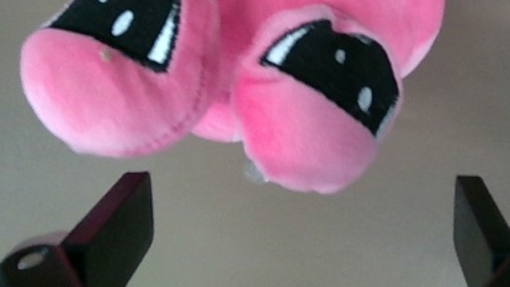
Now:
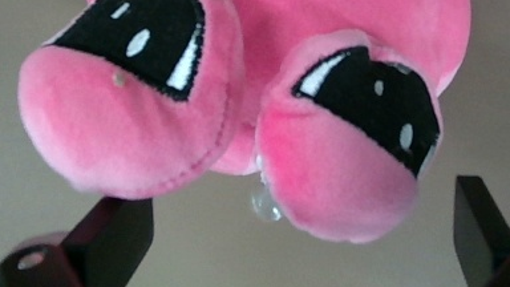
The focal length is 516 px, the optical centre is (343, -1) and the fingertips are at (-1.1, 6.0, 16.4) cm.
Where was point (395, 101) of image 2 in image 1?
[354, 68]
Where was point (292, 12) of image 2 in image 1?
out of view
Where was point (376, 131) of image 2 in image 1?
[335, 93]
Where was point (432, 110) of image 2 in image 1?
[391, 75]
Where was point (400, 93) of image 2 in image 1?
[360, 60]
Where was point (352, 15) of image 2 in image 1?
out of view
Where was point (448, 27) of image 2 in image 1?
[420, 1]
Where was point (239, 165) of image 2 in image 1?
[228, 132]
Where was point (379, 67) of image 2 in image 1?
[342, 37]
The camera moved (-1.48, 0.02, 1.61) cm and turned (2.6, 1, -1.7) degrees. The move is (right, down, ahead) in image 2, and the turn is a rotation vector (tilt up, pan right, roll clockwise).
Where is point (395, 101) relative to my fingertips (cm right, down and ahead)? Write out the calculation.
In image 1: (354, 68)
Lens distortion: small
Without the rotation = (354, 68) rotated by (-2.6, -1, 1.7) degrees = (343, 92)
Shift in x = 343 − 395 = -52 px
Pixels from centre = 343 − 343 = 0 px
Depth = (focal length × move right − pixels from centre × move ahead) ÷ shift = (516 × (-1.48) − 0 × 1.61) ÷ (-52) = (-763.68 − 0) ÷ (-52) = -763.68 ÷ (-52) = 14.7 cm
Right of the camera = (x − centre x) × depth ÷ focal length = (395 − 343) × 14.7 ÷ 516 = 1.5 cm
Down from the camera = (y − centre y) × depth ÷ focal length = (101 − (-1)) × 14.7 ÷ 516 = 2.9 cm
Offset = (right, down, depth) − fingertips = (1.5, 2.9, 14.7) − (-1.1, 6.0, 16.4) = (2.6, -3.1, -1.7) cm
Would the fingertips close on that exact spot? no
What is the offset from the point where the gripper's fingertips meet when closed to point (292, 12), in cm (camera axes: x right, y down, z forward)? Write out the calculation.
In image 1: out of view, so can't triangulate
Estimated depth ≈ 17.0 cm
Right of the camera = (x − centre x) × depth ÷ focal length = (292 − 343) × 17.0 ÷ 516 = -1.7 cm
Down from the camera = (y − centre y) × depth ÷ focal length = (12 − (-1)) × 17.0 ÷ 516 = 0.4 cm
Offset = (right, down, depth) − fingertips = (-1.7, 0.4, 17.0) − (-1.1, 6.0, 16.4) = (-0.6, -5.6, 0.6) cm
Would the fingertips close on that exact spot? no
